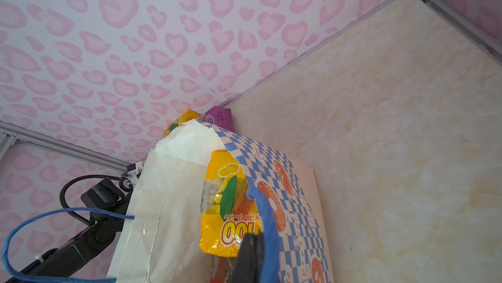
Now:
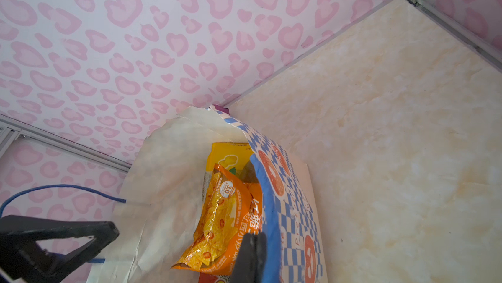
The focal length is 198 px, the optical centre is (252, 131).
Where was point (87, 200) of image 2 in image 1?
hidden
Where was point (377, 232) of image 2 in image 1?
[387, 241]
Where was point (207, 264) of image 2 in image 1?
moved
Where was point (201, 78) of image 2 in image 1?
[201, 78]
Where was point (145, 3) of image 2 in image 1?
[142, 2]
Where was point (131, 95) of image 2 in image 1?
[130, 97]
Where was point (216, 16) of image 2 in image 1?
[217, 15]
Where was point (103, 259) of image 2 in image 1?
[115, 278]
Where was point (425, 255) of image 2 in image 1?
[436, 266]
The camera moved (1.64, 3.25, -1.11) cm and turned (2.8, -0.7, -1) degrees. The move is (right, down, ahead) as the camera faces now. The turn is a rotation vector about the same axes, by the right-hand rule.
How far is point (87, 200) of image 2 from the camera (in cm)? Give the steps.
Same point in image 1: hidden, so can't triangulate
Depth by eye ≈ 78.2 cm
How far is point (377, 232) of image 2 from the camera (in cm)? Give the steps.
Same point in image 1: (387, 241)
Lens distortion: small, but non-square pixels can throw off triangulation
Depth by eye ≈ 31.3 cm
